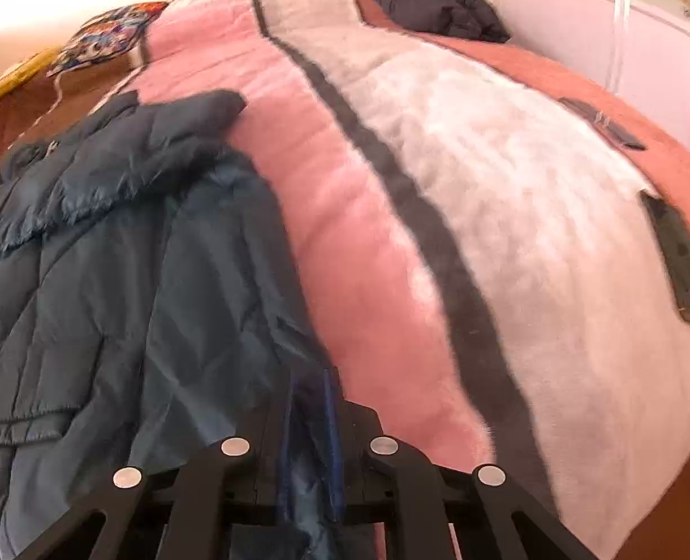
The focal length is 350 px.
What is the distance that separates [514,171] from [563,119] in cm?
19.3

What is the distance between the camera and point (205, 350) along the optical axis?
0.13 metres

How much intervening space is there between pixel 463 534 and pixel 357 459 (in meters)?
0.03

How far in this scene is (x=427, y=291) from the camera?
184 millimetres

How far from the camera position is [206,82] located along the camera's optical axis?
1.532ft

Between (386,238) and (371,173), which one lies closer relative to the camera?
(386,238)

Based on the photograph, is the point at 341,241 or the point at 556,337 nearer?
the point at 556,337

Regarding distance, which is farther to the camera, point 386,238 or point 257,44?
point 257,44

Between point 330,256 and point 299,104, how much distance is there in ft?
0.81

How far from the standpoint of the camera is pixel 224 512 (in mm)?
56

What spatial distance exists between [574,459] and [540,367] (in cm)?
5.1

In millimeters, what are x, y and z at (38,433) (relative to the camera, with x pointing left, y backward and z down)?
(133, -100, 66)

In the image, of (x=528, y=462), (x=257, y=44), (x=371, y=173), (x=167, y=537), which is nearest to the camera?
(x=167, y=537)

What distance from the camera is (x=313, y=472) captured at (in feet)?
0.36

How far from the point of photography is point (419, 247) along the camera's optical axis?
0.20 meters

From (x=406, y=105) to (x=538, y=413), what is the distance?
0.33 m

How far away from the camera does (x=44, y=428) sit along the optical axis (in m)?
0.10

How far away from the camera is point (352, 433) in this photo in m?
0.09

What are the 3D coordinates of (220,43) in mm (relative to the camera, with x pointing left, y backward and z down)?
(327, -795, -680)

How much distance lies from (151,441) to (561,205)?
0.30 m

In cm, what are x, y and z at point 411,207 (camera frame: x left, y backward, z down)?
(-4.5, -22.9, -4.8)

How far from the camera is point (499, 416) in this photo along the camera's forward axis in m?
0.14

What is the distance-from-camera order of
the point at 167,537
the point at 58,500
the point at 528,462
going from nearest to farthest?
1. the point at 167,537
2. the point at 58,500
3. the point at 528,462
